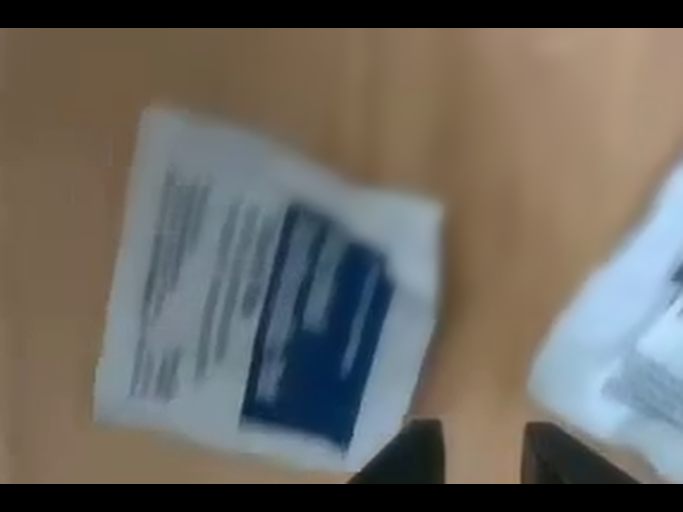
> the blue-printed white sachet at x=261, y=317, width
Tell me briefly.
About 4.8 cm.
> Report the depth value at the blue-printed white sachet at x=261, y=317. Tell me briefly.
The depth is 11.6 cm.
